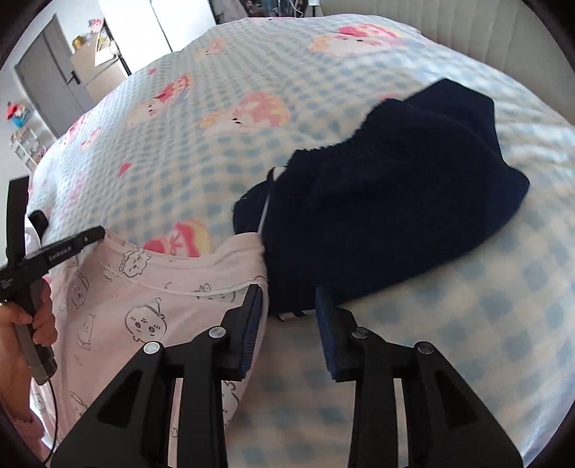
Find the depth of the spot at pixel column 370, row 340. Give it in centimeters. No need to be exact. -> roughly 7 centimeters
Find a crumpled navy garment and give the pixel. Not visible? Then just say none. -> column 395, row 202
